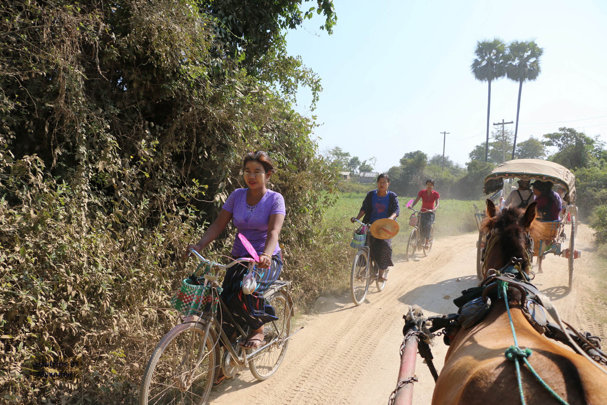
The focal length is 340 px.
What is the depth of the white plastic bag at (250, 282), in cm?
275.4
